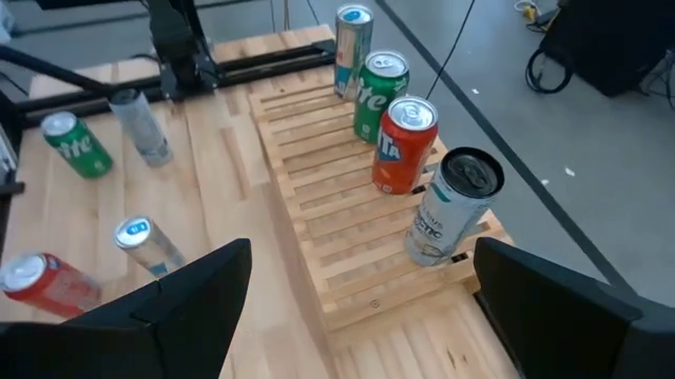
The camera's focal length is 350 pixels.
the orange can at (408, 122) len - 126 mm
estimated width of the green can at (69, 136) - 65 mm
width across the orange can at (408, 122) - 61 mm
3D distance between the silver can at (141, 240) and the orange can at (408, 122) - 374 mm
